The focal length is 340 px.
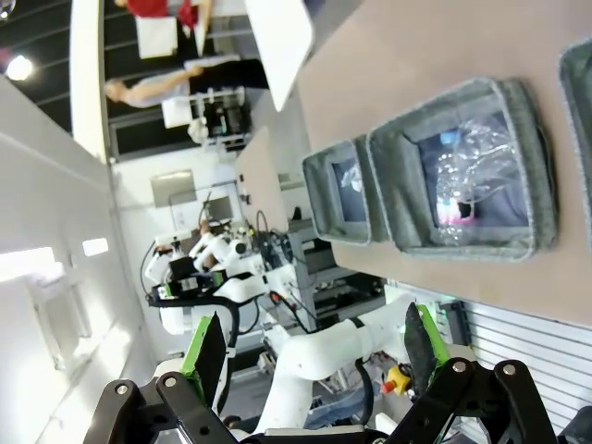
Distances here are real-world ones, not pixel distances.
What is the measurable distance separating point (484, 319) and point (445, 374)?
0.708 meters

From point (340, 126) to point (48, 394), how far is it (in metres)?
2.441

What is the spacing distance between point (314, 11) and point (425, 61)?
2531 mm

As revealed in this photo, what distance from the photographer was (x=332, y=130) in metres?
0.860

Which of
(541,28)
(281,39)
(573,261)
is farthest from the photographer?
(281,39)

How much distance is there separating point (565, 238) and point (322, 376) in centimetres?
59.0

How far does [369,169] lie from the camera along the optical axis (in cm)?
63.8

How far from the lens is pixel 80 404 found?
6.839 ft

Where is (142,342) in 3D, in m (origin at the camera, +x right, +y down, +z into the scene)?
(-2.419, 1.784, 4.860)

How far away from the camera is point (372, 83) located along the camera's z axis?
0.641 meters

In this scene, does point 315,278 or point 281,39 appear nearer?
point 281,39

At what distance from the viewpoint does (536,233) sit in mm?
310

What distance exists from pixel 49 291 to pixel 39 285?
17.8 centimetres

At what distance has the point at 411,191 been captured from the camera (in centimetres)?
57.9

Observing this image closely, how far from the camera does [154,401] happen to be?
9.0 cm

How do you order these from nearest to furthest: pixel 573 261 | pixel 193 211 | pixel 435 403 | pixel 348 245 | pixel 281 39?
pixel 435 403 → pixel 573 261 → pixel 348 245 → pixel 281 39 → pixel 193 211

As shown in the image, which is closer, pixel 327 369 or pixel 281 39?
pixel 327 369

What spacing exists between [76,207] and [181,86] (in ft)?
6.634

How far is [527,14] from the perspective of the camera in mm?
279

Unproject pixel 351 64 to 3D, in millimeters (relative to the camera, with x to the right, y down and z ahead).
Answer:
(128, -375, 693)

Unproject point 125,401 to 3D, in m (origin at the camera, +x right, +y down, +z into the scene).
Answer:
(-0.051, 0.051, 0.084)

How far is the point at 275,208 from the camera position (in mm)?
2026

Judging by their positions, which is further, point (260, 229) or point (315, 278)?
point (260, 229)
